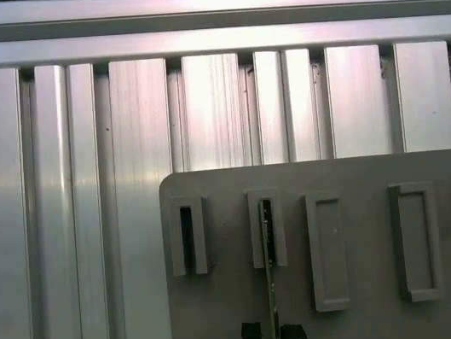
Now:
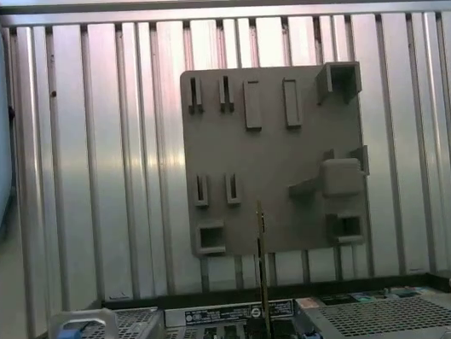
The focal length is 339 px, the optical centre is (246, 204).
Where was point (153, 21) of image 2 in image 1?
[103, 61]
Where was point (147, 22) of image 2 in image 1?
[89, 63]
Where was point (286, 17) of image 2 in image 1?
[389, 44]
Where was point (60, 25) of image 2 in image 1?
out of view
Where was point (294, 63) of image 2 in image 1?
[409, 143]
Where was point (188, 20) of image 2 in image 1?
[178, 56]
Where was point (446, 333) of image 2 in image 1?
out of view
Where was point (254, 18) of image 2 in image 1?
[320, 47]
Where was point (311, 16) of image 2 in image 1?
[444, 41]
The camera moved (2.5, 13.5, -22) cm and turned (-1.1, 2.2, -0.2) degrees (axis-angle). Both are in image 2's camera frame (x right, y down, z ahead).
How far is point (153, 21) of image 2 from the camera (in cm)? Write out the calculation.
Match in image 1: (103, 61)
Lens distortion: small
Without the rotation = (103, 61) rotated by (1.1, -2.2, 0.2) degrees = (87, 50)
Parallax in x = 87 - 153 = -66 px
Pixels from centre = 87 - 246 = -159 px
Depth = (focal length * move right - pixels from centre * move ahead) / parallax = (339 * 2.5 - (-159) * (-22)) / (-66) = (847.5 - 3498) / (-66) = -2650.5 / (-66) = 40.2 cm
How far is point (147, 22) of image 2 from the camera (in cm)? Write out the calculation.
Match in image 1: (89, 63)
Lens distortion: small
Without the rotation = (89, 63) rotated by (1.1, -2.2, 0.2) degrees = (72, 52)
Parallax in x = 72 - 147 = -75 px
Pixels from centre = 72 - 246 = -174 px
Depth = (focal length * move right - pixels from centre * move ahead) / parallax = (339 * 2.5 - (-174) * (-22)) / (-75) = (847.5 - 3828) / (-75) = -2980.5 / (-75) = 39.7 cm
